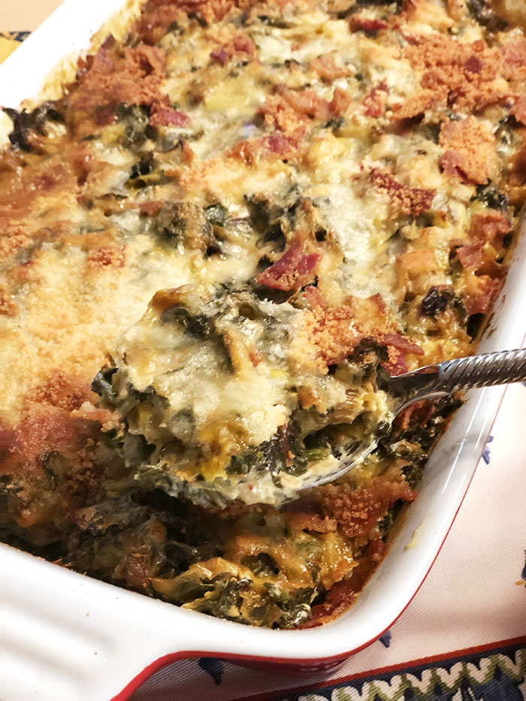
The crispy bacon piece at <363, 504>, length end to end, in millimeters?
~25mm.

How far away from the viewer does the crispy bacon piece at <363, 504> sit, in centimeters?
~27.5cm.

